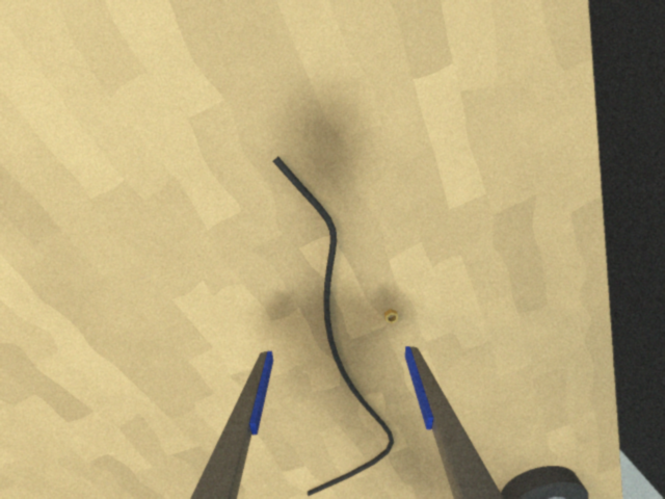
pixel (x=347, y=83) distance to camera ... 6.9 inches
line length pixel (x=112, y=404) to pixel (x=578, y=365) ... 16.4 inches
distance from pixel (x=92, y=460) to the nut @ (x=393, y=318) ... 12.7 inches
